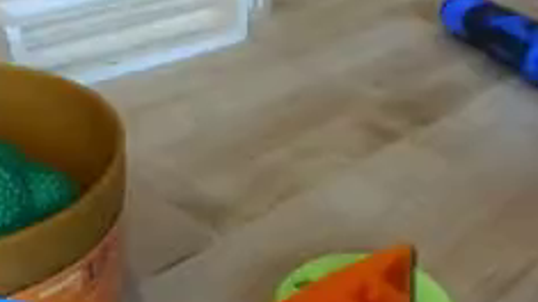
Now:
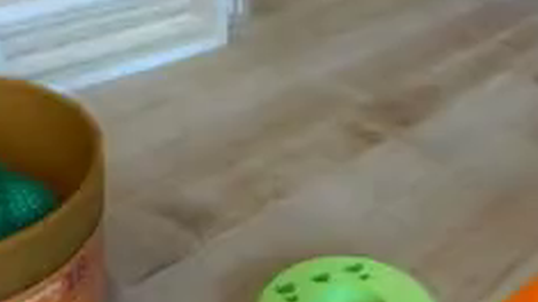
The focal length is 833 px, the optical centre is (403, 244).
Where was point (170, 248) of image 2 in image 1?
[189, 240]
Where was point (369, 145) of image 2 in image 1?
[385, 142]
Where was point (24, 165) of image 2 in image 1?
[46, 156]
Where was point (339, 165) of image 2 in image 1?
[357, 162]
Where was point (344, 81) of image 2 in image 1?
[363, 78]
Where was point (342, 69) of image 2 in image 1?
[360, 67]
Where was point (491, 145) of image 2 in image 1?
[508, 144]
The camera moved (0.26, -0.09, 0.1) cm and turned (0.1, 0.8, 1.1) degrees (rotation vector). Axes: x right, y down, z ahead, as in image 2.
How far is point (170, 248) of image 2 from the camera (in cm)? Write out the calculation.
Same point in image 1: (189, 240)
Lens distortion: small
Corrected for the turn = (189, 240) rotated by (-0.1, -0.8, -1.1) degrees = (177, 246)
Disparity in x = 177 − 170 = 7 px, too small to triangulate
Estimated depth ≈ 44.5 cm
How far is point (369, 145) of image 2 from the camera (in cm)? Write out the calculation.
Same point in image 1: (385, 142)
Lens distortion: small
Corrected for the turn = (385, 142) rotated by (-0.1, -0.8, -1.1) degrees = (371, 144)
Disparity in x = 371 − 369 = 2 px, too small to triangulate
Estimated depth ≈ 55.8 cm
